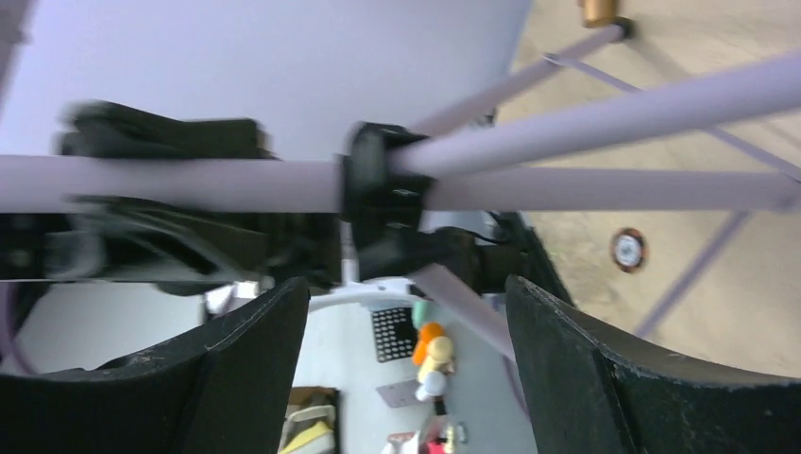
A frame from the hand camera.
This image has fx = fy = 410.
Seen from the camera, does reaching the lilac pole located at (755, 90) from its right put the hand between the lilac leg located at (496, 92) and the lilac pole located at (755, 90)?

No.

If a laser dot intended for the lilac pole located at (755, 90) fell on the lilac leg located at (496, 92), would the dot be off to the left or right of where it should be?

Left.

